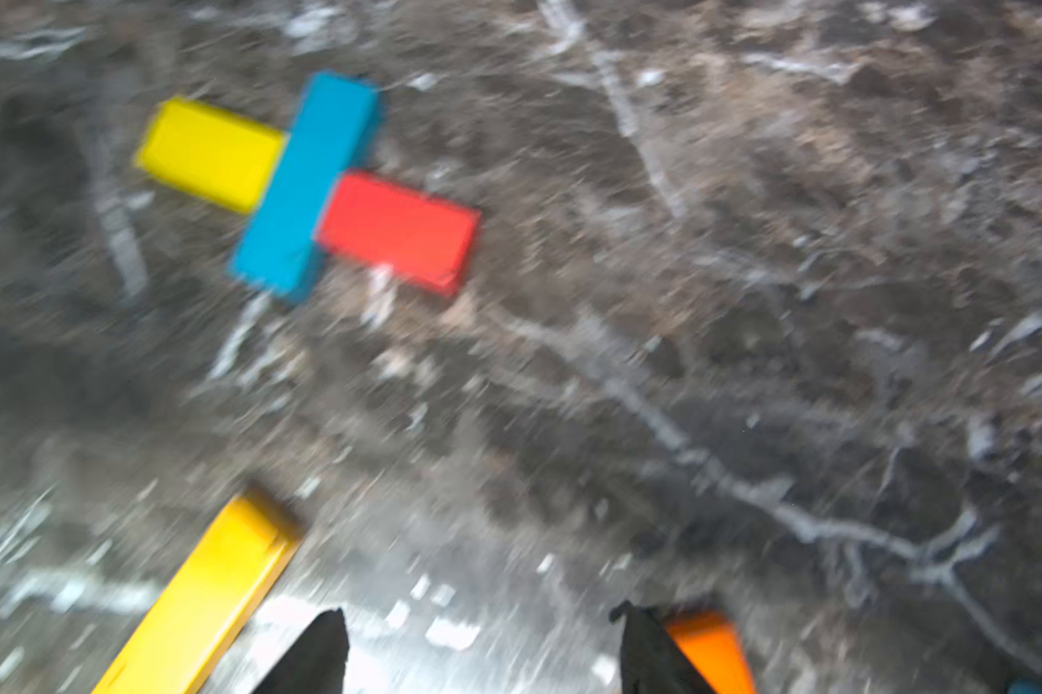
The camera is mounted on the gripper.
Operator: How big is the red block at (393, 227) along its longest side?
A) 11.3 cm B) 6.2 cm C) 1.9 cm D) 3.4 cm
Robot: B)
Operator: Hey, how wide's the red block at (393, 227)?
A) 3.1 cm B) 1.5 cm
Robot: A)
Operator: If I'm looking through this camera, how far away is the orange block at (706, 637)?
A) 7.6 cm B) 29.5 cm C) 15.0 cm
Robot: C)
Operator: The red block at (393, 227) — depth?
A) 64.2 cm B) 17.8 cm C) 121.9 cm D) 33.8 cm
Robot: B)
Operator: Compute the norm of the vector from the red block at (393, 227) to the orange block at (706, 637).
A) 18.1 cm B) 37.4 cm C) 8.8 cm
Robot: A)
